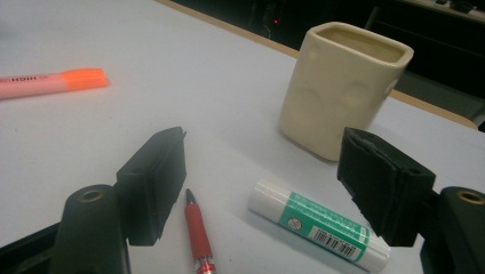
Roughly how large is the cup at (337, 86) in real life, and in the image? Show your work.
Physical span ≈ 12.9 cm
Opposite edges: (306, 149), (366, 30)
Span in pixels = √((366 − 306)² + (149 − 30)²) = 133 px
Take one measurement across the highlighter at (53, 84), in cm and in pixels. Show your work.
Physical span ≈ 2.0 cm
Opposite edges: (52, 74), (54, 92)
Span in pixels = √((54 − 52)² + (92 − 74)²) = 18 px
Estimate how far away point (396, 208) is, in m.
0.071
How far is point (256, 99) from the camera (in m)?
0.321
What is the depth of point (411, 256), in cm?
18.7
